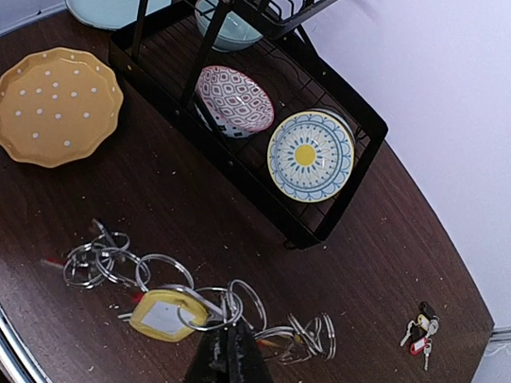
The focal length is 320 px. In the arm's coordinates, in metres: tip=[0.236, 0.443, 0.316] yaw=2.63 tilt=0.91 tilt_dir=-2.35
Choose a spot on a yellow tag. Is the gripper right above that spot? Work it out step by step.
Yellow tag: at (154, 318)
Going straight down, the gripper lands at: (147, 315)
Gap right in the picture ≈ -0.023 m (measured parallel to the ground, though from here the point appears right of the landing spot)
Gap up in the picture ≈ 0.006 m
Picture right, in the arm's axes = (cos(yaw), sin(yaw)) = (cos(2.63), sin(2.63)) = (-0.872, 0.490)
Picture up, in the arm's axes = (-sin(yaw), cos(yaw)) = (-0.490, -0.872)
Move = gap right × picture right + gap up × picture up = -0.023 × (-0.872, 0.490) + 0.006 × (-0.490, -0.872) = (0.017, -0.017) m
Goal = tip + move = (0.236, 0.443) + (0.017, -0.017) = (0.253, 0.426) m
Length of the move = √(0.017² + (-0.017)²) = 0.024 m
Lined up (within 0.02 m)? 0.024 ≥ 0.02, so no
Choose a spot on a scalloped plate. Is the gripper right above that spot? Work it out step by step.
Scalloped plate: at (53, 107)
Going straight down, the gripper lands at: (147, 315)
Gap right in the picture ≈ -0.156 m
Gap up in the picture ≈ 0.260 m
Picture right, in the arm's axes = (cos(yaw), sin(yaw)) = (cos(2.63), sin(2.63)) = (-0.872, 0.490)
Picture up, in the arm's axes = (-sin(yaw), cos(yaw)) = (-0.490, -0.872)
Move = gap right × picture right + gap up × picture up = -0.156 × (-0.872, 0.490) + 0.260 × (-0.490, -0.872) = (0.009, -0.303) m
Goal = tip + move = (0.236, 0.443) + (0.009, -0.303) = (0.245, 0.140) m
Length of the move = √(0.009² + (-0.303)²) = 0.303 m
Lined up (within 0.02 m)? 0.303 ≥ 0.02, so no
